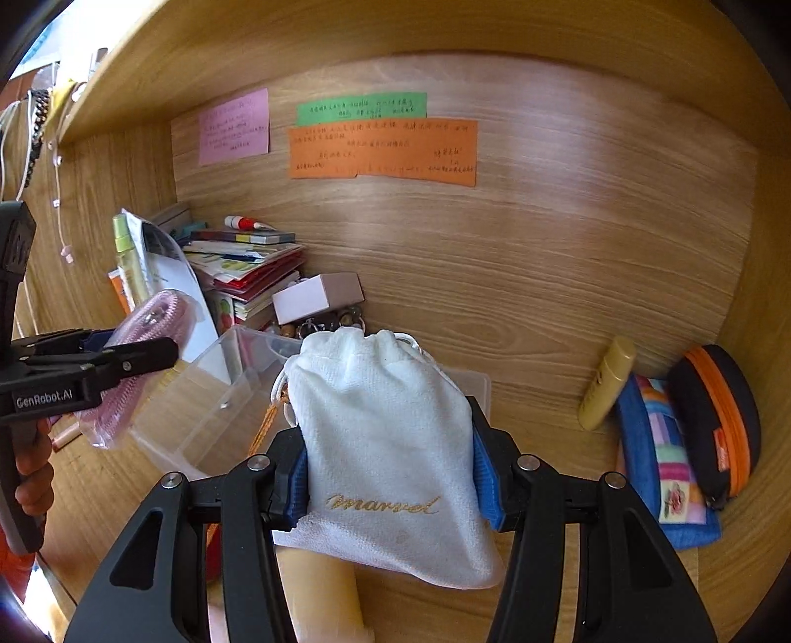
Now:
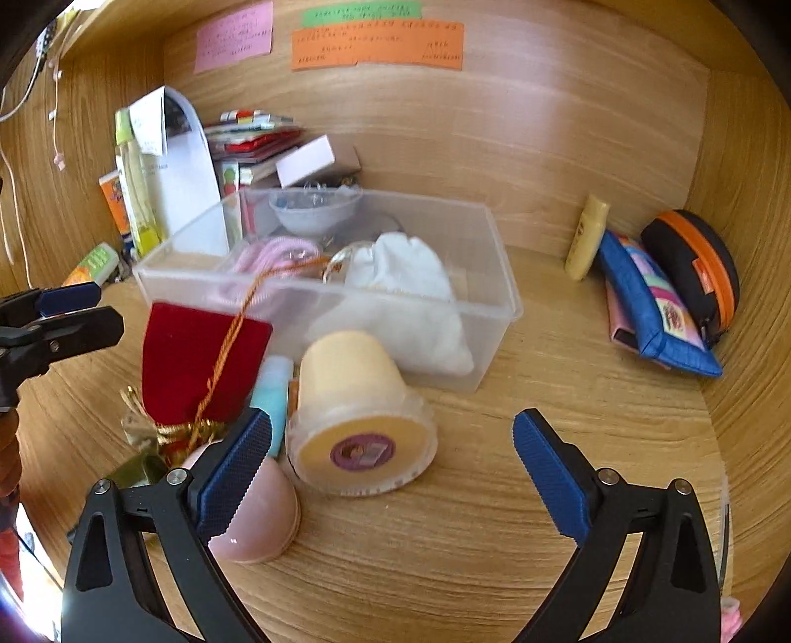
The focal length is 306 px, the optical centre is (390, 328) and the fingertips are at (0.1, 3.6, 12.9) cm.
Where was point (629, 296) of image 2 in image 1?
[634, 473]
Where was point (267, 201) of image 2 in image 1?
[263, 340]
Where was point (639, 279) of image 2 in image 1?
[650, 451]
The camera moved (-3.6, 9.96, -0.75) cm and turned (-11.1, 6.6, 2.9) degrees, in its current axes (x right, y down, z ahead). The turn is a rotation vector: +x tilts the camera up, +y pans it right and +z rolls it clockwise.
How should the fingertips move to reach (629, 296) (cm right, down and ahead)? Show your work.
Same point in image 1: (634, 473)
Lens distortion: too large to triangulate
Depth by eye ~ 21.4 cm
Right of the camera ~ 21.6 cm
Down from the camera ~ -2.9 cm
From the fingertips = (right, down, depth) - fingertips = (21.6, -2.9, 21.4) - (0.1, 3.6, 12.9) = (21.5, -6.5, 8.5) cm
Between the fingers? no
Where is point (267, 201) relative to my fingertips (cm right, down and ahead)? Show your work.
Same point in image 1: (263, 340)
Lens distortion: too large to triangulate
Depth by eye ~ 28.6 cm
Right of the camera ~ -13.1 cm
Down from the camera ~ -13.5 cm
From the fingertips = (right, down, depth) - fingertips = (-13.1, -13.5, 28.6) - (0.1, 3.6, 12.9) = (-13.2, -17.1, 15.7) cm
Between the fingers? no
